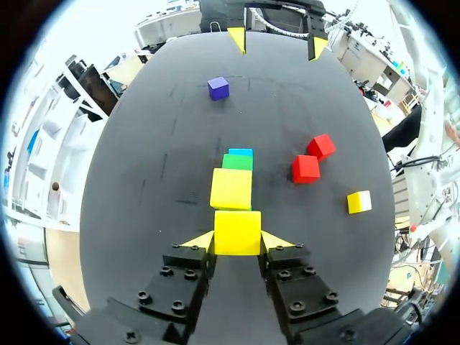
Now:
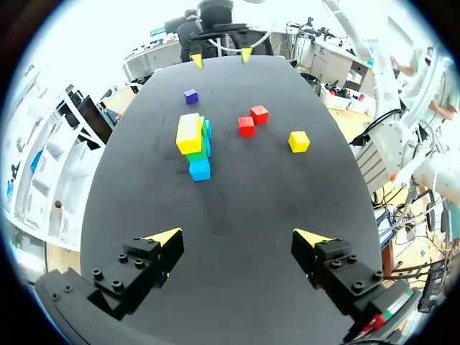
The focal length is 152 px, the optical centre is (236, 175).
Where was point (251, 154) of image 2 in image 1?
[305, 214]
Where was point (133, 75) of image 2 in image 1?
[145, 42]
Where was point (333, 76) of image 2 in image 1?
[364, 75]
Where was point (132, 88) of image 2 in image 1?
[140, 57]
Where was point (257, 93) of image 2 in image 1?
[312, 100]
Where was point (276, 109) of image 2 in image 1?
[336, 135]
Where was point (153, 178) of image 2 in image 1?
[163, 228]
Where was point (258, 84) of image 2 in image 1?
[310, 84]
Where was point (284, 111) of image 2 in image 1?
[345, 139]
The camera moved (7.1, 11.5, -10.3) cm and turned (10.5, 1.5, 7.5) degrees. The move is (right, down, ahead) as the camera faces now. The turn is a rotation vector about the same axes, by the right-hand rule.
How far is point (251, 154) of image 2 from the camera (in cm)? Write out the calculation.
Same point in image 1: (305, 214)
Lens distortion: too large to triangulate
Depth by eye ≈ 28.7 cm
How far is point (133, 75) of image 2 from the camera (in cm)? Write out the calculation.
Same point in image 1: (145, 42)
Lens distortion: too large to triangulate
Depth by eye ≈ 195.3 cm
